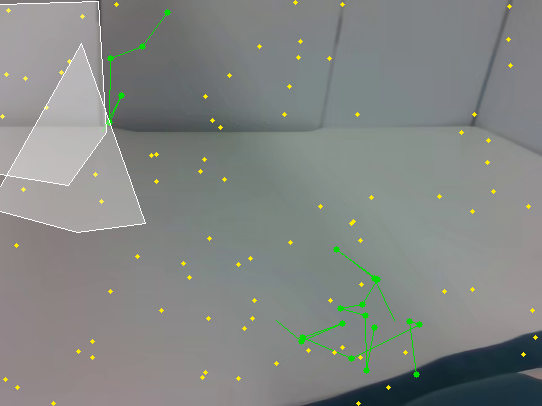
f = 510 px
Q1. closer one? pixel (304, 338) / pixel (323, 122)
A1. Pixel (304, 338)

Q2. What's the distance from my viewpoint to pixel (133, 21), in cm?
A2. Around 76 centimetres

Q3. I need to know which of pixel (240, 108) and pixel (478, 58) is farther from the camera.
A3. Pixel (478, 58)

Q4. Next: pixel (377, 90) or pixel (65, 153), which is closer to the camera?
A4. Pixel (65, 153)

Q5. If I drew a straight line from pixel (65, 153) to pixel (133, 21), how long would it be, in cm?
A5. Around 22 centimetres

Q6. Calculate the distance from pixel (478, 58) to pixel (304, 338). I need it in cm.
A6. Around 82 centimetres

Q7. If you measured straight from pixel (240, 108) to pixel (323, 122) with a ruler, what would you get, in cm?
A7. Around 17 centimetres

